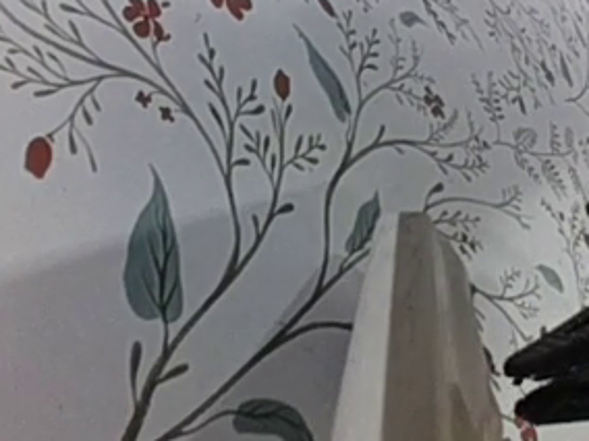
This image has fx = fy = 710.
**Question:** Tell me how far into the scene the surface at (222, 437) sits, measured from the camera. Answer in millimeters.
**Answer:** 134 mm.

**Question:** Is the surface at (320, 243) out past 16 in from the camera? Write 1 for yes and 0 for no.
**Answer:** 0

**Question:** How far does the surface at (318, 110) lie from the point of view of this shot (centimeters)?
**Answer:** The surface at (318, 110) sits about 20.1 cm away.

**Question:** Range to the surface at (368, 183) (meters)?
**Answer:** Estimated at 0.207 m.

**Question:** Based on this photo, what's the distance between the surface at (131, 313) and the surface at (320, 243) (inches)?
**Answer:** Best guess: 2.5 in.

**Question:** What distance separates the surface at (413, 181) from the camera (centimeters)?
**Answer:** 22.8 cm, roughly.

